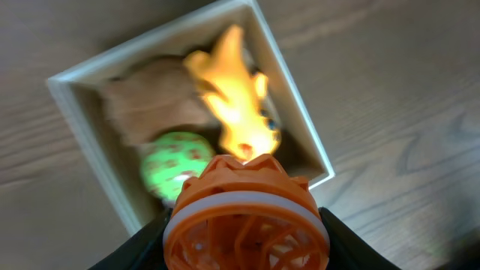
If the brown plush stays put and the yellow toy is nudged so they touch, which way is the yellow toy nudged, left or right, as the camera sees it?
left
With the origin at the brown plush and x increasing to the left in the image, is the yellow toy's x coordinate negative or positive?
negative
